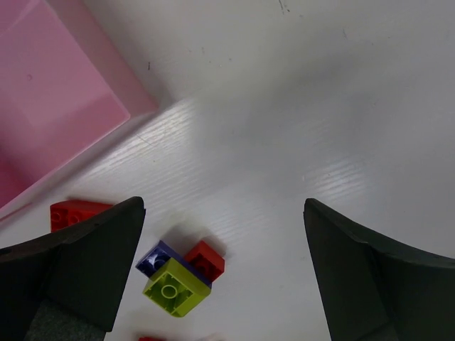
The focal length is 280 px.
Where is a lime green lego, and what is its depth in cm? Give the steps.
Position in the image: (173, 287)
Opposite edges: (155, 273), (195, 306)
Size in the image = sqrt((195 - 155)**2 + (306 - 273)**2) = 52 px
Physical size ~ 4.4 cm
Depth = focal length * physical size / size in the image = 280 * 4.4 / 52 = 23.7 cm
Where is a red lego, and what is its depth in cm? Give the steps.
Position in the image: (202, 257)
Opposite edges: (192, 248), (220, 273)
Size in the image = sqrt((220 - 192)**2 + (273 - 248)**2) = 38 px
Physical size ~ 3.5 cm
Depth = focal length * physical size / size in the image = 280 * 3.5 / 38 = 25.8 cm
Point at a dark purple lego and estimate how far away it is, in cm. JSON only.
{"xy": [155, 258], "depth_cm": 24.5}
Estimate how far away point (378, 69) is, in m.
0.229
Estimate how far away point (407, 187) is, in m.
0.255
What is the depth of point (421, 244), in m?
0.271
